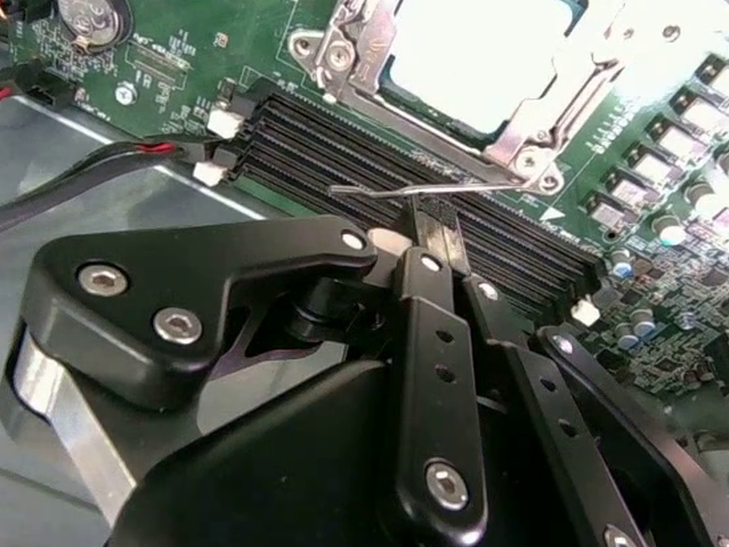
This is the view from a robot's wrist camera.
need distance the spot at pixel (92, 285) to the spot at pixel (95, 445)
Answer in centimeters.
Answer: 2.1 centimeters.
Of the spot at pixel (515, 88) and the spot at pixel (322, 413), which sits deeper in the scene?
Answer: The spot at pixel (515, 88).
Tell me if the spot at pixel (95, 445) is farther away than the spot at pixel (358, 277). Reply YES or NO.
Answer: NO.
The spot at pixel (490, 190) or the spot at pixel (409, 367): which one is nearer the camera?
Answer: The spot at pixel (409, 367).
What's the depth of the spot at pixel (92, 285) in this frame in centimeters?
Answer: 7.3 centimeters.
Work out how far the spot at pixel (322, 413) is from the spot at pixel (358, 277). Answer in centimeters.
Answer: 4.3 centimeters.
